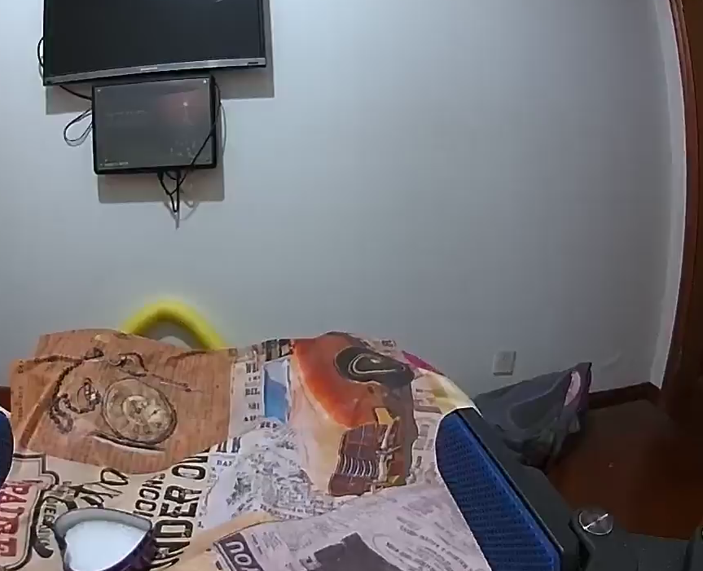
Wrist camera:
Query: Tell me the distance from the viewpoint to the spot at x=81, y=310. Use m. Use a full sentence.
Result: In this image, the depth of the spot at x=81, y=310 is roughly 1.531 metres.
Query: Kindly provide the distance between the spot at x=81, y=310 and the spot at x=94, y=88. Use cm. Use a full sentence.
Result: Going straight from the spot at x=81, y=310 to the spot at x=94, y=88 covers 75.6 centimetres.
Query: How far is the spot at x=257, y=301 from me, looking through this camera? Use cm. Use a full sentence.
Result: From the lens, the spot at x=257, y=301 is about 163.3 centimetres away.
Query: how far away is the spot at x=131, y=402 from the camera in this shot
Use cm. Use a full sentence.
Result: In camera coordinates, the spot at x=131, y=402 has a depth of 76.2 centimetres.
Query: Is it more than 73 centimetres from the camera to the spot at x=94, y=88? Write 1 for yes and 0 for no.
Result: 1
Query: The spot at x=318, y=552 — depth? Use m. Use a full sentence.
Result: The spot at x=318, y=552 has a depth from the camera of 0.429 metres.
